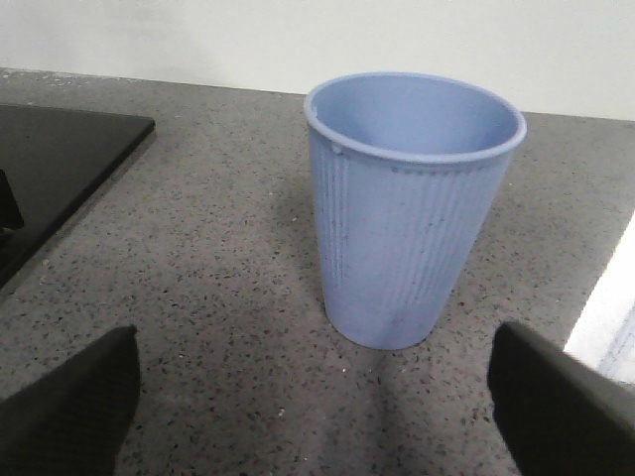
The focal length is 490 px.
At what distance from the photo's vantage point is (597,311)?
0.836ft

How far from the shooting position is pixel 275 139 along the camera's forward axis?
15.65 inches

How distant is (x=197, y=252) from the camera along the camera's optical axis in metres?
0.28

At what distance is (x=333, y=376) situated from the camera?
0.21 metres

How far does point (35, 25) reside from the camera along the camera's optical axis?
0.47m

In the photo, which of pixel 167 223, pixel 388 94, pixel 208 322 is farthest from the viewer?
pixel 167 223

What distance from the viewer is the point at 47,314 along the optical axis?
0.23 metres

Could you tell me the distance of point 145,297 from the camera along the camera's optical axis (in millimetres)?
245

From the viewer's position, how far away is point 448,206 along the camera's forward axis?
0.526 ft

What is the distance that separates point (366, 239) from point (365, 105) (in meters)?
0.06

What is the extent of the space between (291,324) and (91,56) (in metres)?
0.39

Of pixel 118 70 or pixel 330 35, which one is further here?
pixel 118 70

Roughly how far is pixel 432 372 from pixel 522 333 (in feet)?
0.42

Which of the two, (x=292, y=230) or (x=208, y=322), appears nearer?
(x=208, y=322)

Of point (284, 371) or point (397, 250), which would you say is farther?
point (284, 371)

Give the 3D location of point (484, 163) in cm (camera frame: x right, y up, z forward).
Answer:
(5.3, 2.0, 15.4)

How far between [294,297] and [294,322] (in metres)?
0.02

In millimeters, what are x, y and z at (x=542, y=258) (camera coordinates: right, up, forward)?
(134, -19, 289)

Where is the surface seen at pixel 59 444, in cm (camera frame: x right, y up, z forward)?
(-3.7, -3.2, 7.2)

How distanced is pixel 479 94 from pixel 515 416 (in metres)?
0.13

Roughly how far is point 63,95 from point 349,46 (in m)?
0.26

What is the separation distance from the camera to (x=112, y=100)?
0.44m

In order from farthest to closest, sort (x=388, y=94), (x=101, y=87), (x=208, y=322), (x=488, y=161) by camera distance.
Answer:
(x=101, y=87), (x=208, y=322), (x=388, y=94), (x=488, y=161)
